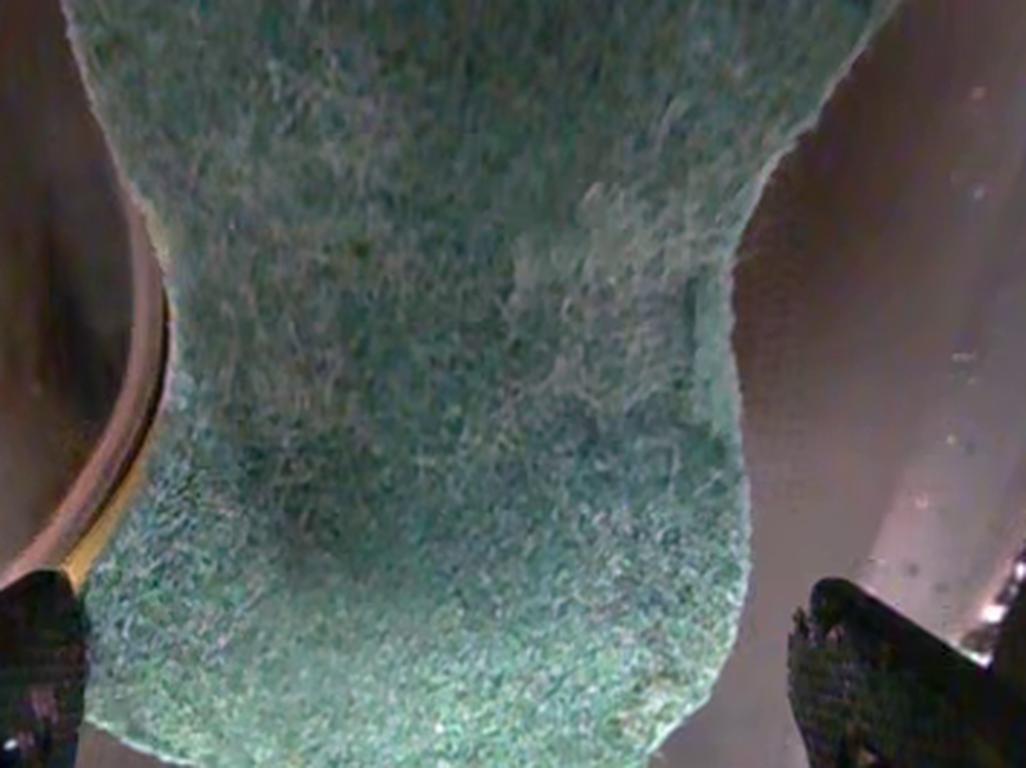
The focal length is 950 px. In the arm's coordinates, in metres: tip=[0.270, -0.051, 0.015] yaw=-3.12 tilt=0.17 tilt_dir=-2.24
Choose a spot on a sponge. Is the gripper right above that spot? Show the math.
Sponge: pixel (433, 265)
Spot straight below the gripper: (427, 627)
Offset right in the image ≈ -0.001 m
Offset up in the image ≈ 0.040 m
Image right, in the arm's axes = (cos(yaw), sin(yaw)) = (cos(-3.12), sin(-3.12)) = (-1.000, -0.022)
Image up, in the arm's axes = (-sin(yaw), cos(yaw)) = (0.022, -1.000)
Move = offset right × image right + offset up × image up = -0.001 × (-1.000, -0.022) + 0.040 × (0.022, -1.000) = (0.002, -0.040) m
Goal = tip + move = (0.270, -0.051) + (0.002, -0.040) = (0.272, -0.091) m
Distance to move = √(0.002² + (-0.040)²) = 0.040 m
Lined up (within 0.02 m)? 0.040 ≥ 0.02, so no
